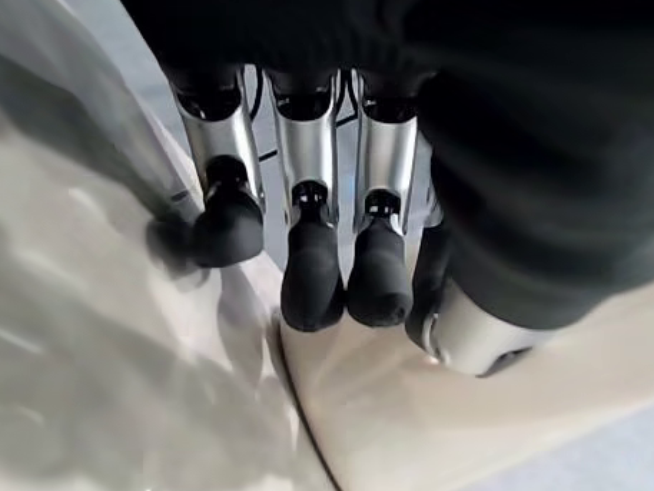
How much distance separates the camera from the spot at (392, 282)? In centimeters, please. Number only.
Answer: 11.7
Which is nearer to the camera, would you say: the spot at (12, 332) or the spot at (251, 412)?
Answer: spot at (12, 332)
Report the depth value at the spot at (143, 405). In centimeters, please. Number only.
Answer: 7.5
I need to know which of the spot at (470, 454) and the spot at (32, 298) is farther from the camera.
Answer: spot at (470, 454)
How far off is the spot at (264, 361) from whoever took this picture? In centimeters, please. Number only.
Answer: 14.4
